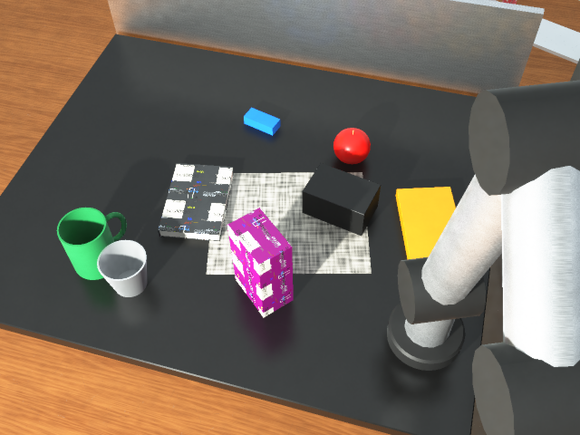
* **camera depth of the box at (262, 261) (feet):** 3
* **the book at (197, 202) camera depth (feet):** 4
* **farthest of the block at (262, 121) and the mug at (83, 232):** block
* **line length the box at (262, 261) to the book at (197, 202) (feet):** 1
